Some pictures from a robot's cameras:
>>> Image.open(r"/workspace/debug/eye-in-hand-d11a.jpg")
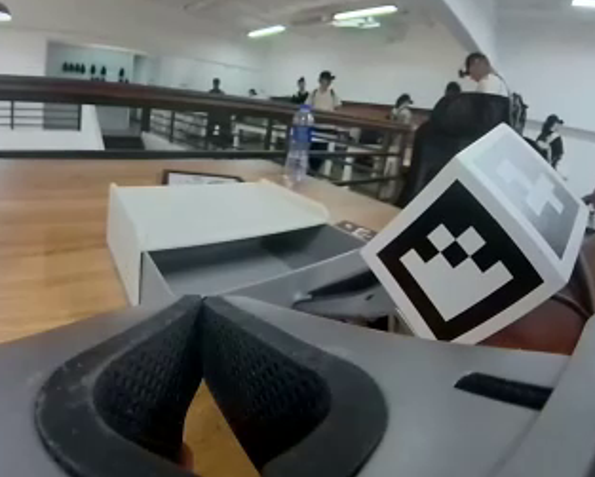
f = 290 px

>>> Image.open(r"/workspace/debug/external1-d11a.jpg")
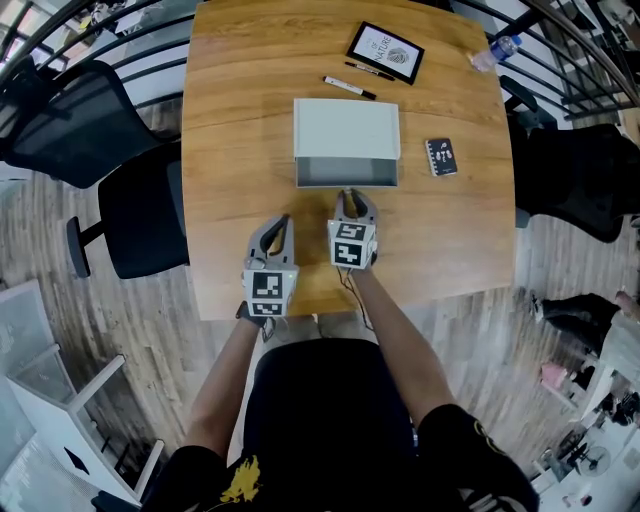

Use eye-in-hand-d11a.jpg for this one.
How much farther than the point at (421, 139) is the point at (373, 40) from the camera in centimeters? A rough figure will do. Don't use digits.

Three hundred eighty-three centimetres

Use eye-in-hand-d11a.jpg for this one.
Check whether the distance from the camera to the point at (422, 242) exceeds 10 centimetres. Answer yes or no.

Yes

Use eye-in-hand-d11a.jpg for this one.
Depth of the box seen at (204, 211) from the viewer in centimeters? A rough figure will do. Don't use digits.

Thirty-one centimetres

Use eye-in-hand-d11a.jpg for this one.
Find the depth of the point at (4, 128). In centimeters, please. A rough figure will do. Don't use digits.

Three hundred thirty-one centimetres

